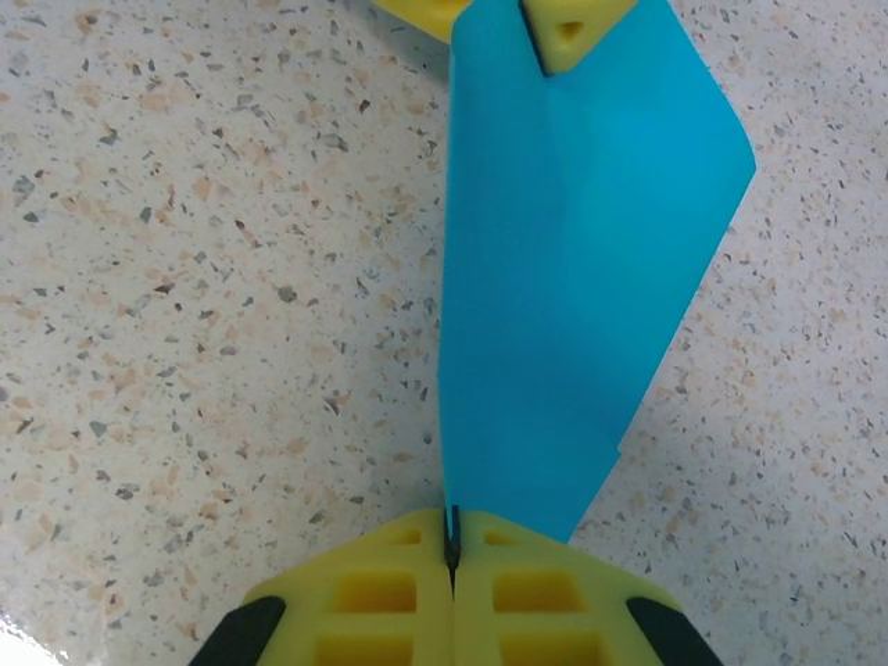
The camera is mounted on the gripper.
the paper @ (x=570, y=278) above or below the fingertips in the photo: above
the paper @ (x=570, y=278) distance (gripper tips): 7 centimetres
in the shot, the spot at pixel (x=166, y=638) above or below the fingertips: below
